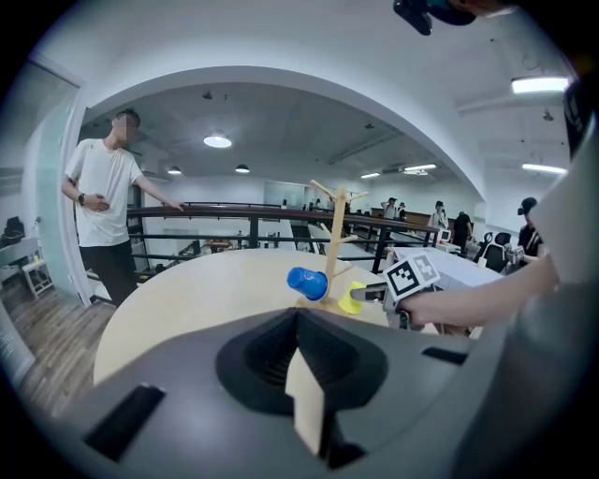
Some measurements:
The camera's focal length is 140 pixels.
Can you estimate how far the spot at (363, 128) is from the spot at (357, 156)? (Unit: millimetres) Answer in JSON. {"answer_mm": 2026}
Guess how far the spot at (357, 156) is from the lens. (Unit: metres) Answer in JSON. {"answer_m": 5.224}
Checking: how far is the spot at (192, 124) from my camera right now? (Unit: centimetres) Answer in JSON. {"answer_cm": 286.1}
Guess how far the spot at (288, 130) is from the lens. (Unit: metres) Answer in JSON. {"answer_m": 3.917}
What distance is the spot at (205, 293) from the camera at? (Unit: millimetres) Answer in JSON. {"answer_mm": 401}
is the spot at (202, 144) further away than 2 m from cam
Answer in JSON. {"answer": true}
